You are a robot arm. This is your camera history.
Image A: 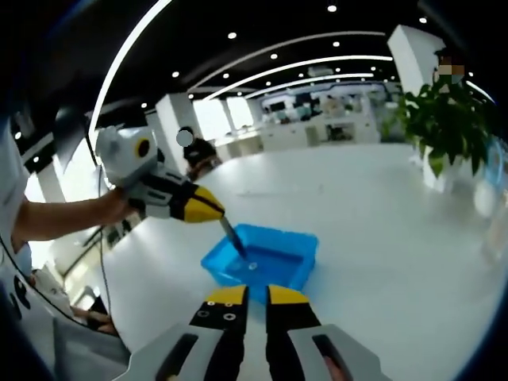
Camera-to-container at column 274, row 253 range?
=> around 0.31 metres
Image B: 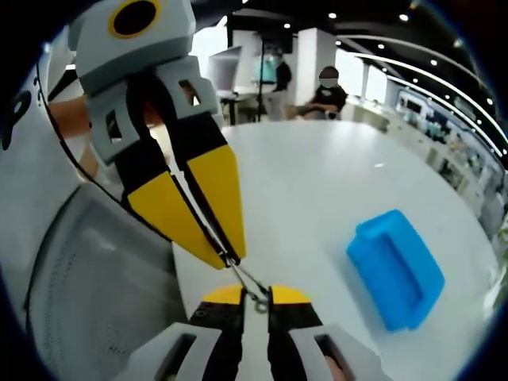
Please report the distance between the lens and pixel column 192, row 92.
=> around 0.07 metres
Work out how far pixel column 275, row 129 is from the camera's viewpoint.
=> around 0.59 metres
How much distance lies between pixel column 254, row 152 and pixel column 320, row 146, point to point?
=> around 0.22 metres
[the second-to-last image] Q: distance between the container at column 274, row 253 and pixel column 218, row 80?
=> around 4.64 metres
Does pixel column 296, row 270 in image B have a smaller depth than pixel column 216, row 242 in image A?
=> yes
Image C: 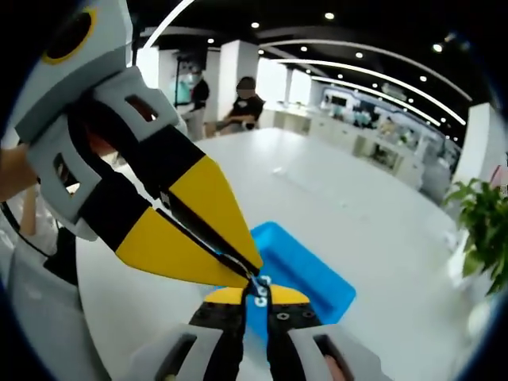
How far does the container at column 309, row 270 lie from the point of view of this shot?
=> around 0.22 metres
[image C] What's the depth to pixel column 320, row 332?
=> around 0.05 metres
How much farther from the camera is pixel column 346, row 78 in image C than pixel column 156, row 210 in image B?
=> 3.49 metres
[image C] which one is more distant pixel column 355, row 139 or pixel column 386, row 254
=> pixel column 355, row 139
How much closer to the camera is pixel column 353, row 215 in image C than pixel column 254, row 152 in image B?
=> 0.07 metres
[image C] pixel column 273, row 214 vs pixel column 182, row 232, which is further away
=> pixel column 273, row 214
